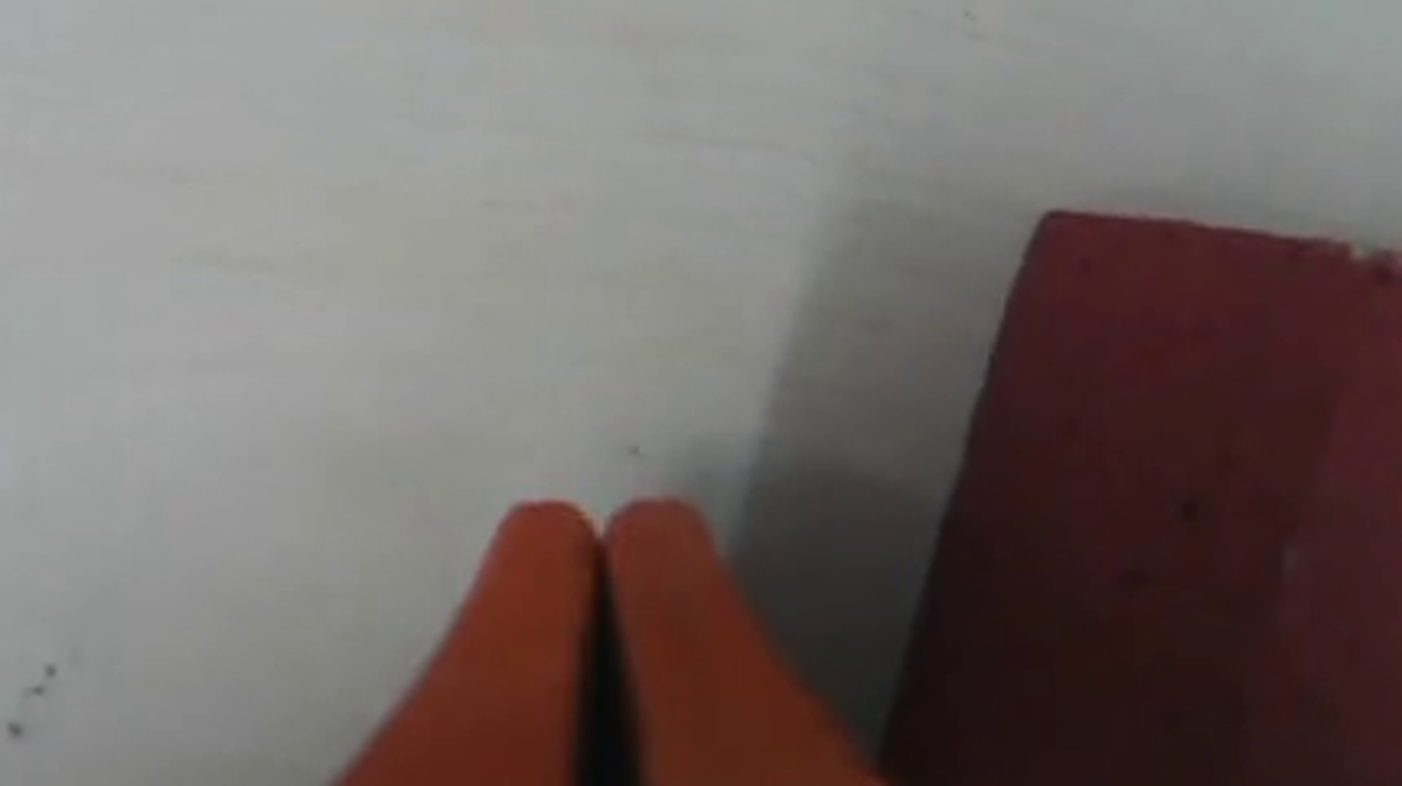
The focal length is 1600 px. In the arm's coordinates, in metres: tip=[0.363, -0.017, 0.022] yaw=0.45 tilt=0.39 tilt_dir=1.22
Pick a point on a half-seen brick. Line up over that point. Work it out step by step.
Half-seen brick: pixel (1305, 637)
Where the gripper would land: (503, 515)
Offset right in the image ≈ 0.040 m
Offset up in the image ≈ 0.005 m, ignoring height (the point only appears below the landing spot because of the viewpoint)
Image right, in the arm's axes = (cos(yaw), sin(yaw)) = (cos(0.45), sin(0.45)) = (0.900, 0.435)
Image up, in the arm's axes = (-sin(yaw), cos(yaw)) = (-0.435, 0.900)
Move = offset right × image right + offset up × image up = 0.040 × (0.900, 0.435) + 0.005 × (-0.435, 0.900) = (0.034, 0.022) m
Goal = tip + move = (0.363, -0.017) + (0.034, 0.022) = (0.397, 0.005) m
Distance to move = √(0.034² + 0.022²) = 0.040 m
Already lined up (within 0.02 m)? 0.040 ≥ 0.02, so no
